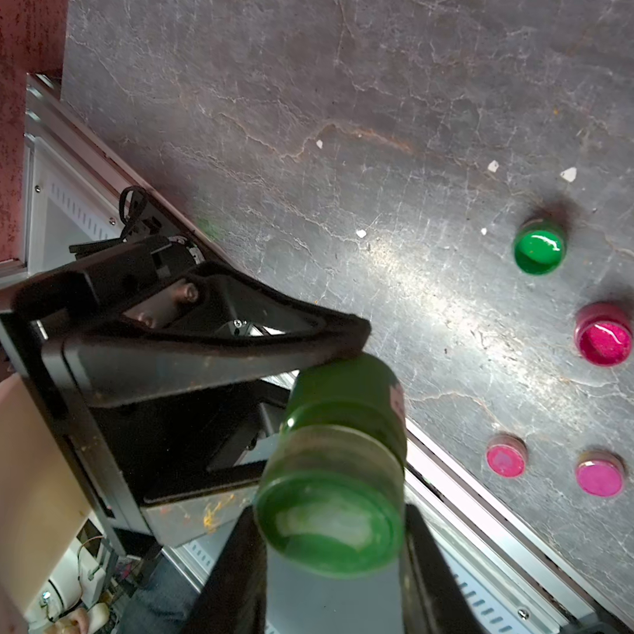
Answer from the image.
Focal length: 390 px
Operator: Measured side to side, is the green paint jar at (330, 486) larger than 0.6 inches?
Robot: yep
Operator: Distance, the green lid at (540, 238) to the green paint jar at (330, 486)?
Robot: about 9.2 inches
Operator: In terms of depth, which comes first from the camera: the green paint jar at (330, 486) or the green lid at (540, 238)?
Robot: the green paint jar
